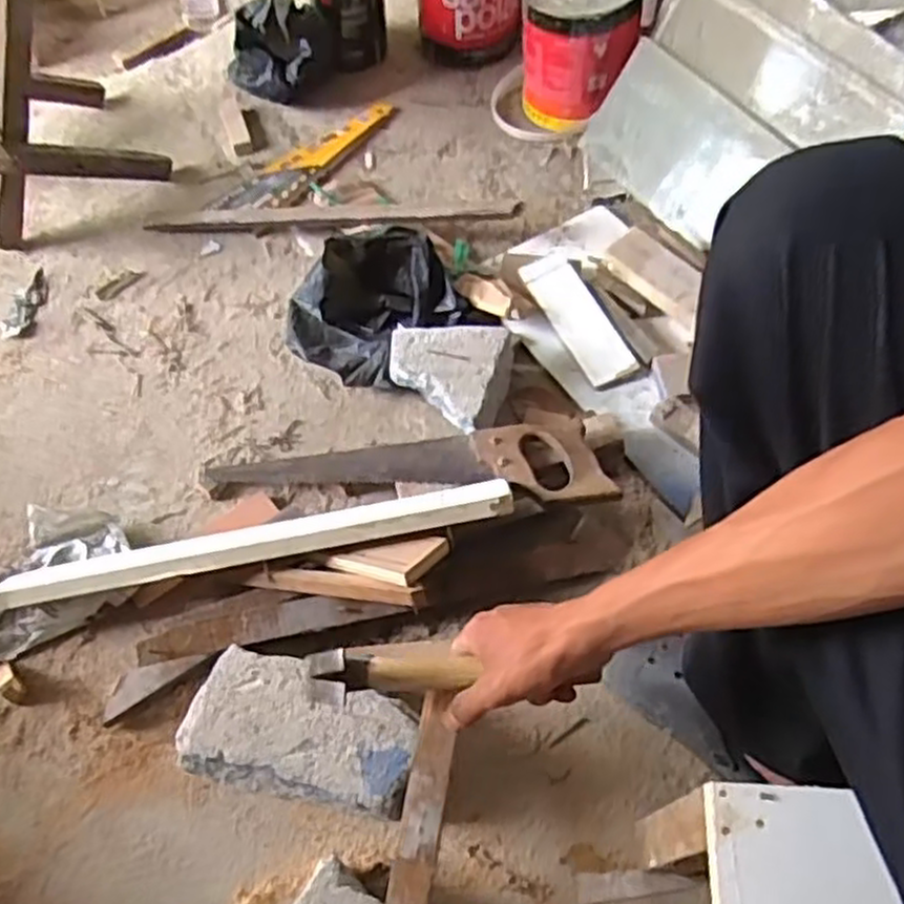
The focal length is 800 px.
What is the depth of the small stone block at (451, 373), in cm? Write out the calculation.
Edges: (387, 371), (512, 371)
True size: about 13.6 cm
Apparent size = 512 - 387 = 125 px
Depth = focal length * true size / apparent size = 800 * 13.6 / 125 = 87.0 cm
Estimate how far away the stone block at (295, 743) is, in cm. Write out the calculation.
Edges: (189, 704), (412, 752)
True size: about 20.6 cm
Apparent size = sqrt((412 - 189)^2 + (752 - 704)^2) = 228 px
Depth = focal length * true size / apparent size = 800 * 20.6 / 228 = 72.3 cm
